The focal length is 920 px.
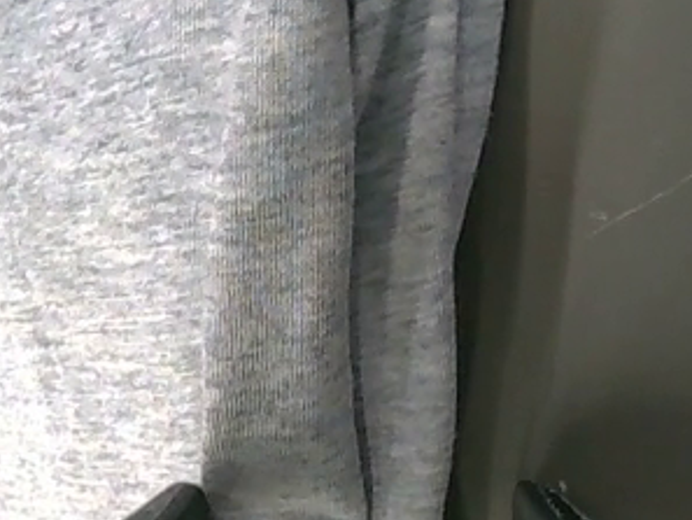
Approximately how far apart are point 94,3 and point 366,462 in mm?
77

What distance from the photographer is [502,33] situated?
0.130 m

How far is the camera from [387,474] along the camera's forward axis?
0.445 feet

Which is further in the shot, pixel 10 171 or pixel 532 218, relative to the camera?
pixel 10 171

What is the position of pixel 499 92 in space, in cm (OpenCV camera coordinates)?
(2.2, -2.4, 13.3)

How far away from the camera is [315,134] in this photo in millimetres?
118

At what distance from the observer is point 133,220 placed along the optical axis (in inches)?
5.54

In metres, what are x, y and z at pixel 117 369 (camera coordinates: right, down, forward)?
(-0.038, 0.018, 0.151)

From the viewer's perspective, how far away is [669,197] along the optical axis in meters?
0.120

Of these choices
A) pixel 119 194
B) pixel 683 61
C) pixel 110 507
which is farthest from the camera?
pixel 110 507

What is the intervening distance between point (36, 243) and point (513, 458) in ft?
0.284

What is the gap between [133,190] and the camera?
0.457ft

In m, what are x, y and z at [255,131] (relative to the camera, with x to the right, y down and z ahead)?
(-0.011, -0.016, 0.120)

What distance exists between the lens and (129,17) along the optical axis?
5.28 inches

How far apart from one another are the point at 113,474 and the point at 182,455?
21 millimetres

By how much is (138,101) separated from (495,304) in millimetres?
60

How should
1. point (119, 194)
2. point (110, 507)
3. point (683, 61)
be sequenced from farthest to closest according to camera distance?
point (110, 507), point (119, 194), point (683, 61)

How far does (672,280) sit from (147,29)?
80 millimetres

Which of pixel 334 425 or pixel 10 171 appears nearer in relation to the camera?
pixel 334 425

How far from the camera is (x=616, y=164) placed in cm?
12.4

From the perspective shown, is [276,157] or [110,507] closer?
[276,157]

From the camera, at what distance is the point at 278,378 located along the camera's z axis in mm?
127
